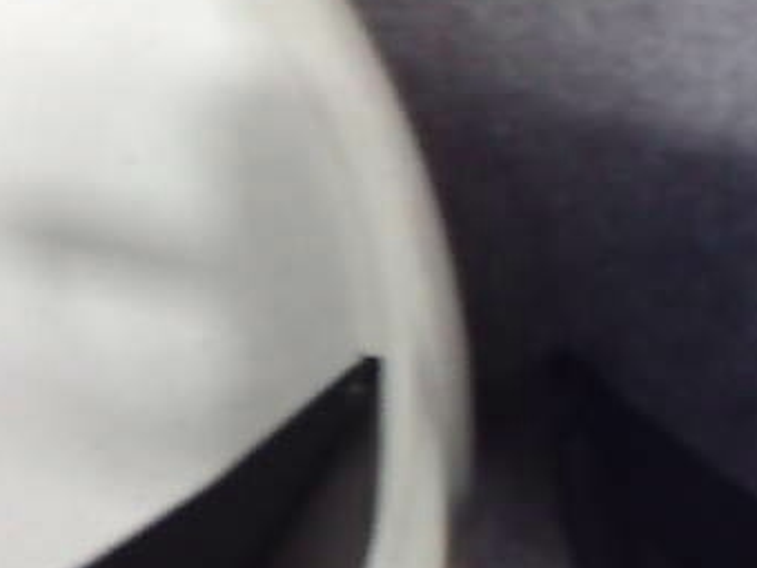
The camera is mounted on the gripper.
Prompt: What would it take, sideways and vertically, for the arm to point at the white plate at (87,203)?
a: 5.6 cm right, then 1.6 cm up b: 5.6 cm left, then 1.6 cm up
Response: b

Prompt: What is the forward (approach-axis) distance from the jaw tips to the white plate?
a: 9.7 cm b: 2.5 cm c: 4.9 cm d: 19.2 cm
Response: b

